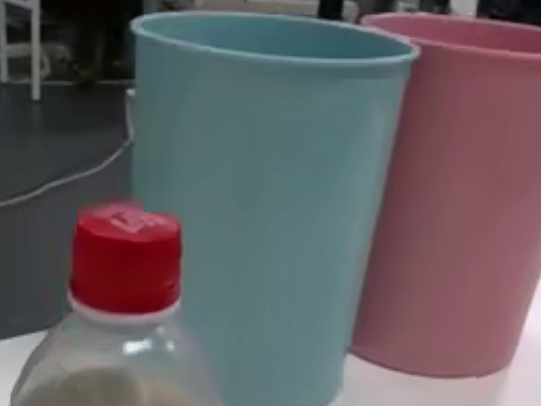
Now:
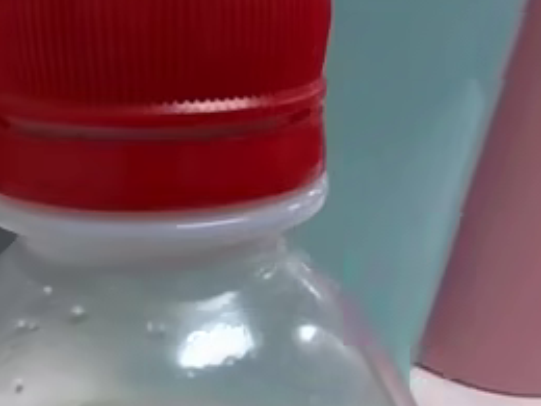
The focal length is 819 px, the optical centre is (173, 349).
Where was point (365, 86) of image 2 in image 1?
[285, 163]
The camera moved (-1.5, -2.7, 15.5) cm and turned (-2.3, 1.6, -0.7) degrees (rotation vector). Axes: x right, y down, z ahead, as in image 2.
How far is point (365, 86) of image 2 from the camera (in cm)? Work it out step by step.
In image 1: (285, 163)
Lens distortion: small
Corrected for the turn = (285, 163) rotated by (2.3, -1.6, 0.7) degrees = (265, 130)
Disparity in x = 265 - 365 = -100 px
Pixels from centre = 265 - 173 = 92 px
Depth = (focal length * move right - pixels from centre * move ahead) / disparity = (819 * (-1.5) - 92 * 15.5) / (-100) = (-1228.5 - 1426) / (-100) = -2654.5 / (-100) = 26.5 cm
